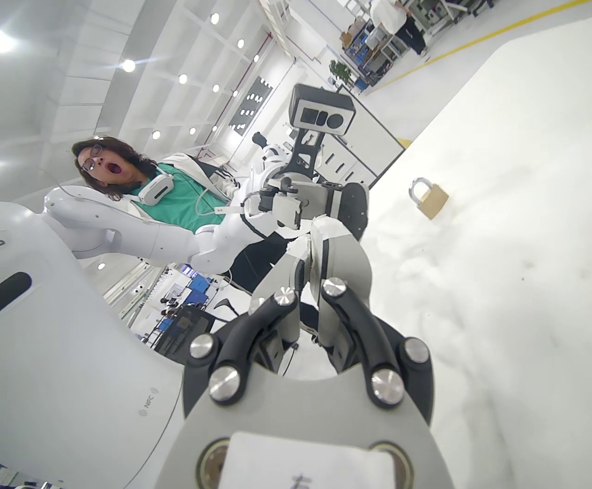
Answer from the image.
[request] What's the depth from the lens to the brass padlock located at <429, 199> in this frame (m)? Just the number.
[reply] 0.336
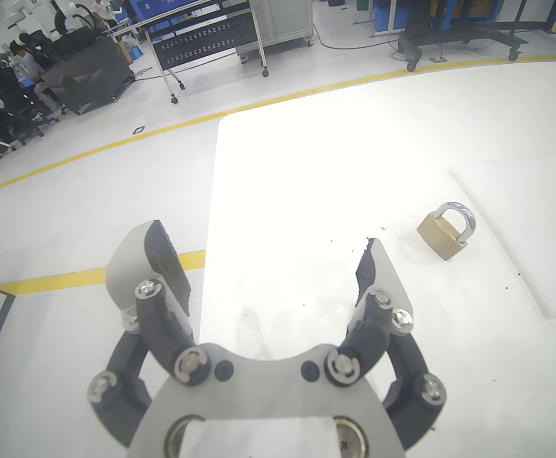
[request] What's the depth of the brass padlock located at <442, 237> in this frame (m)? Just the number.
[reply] 0.219
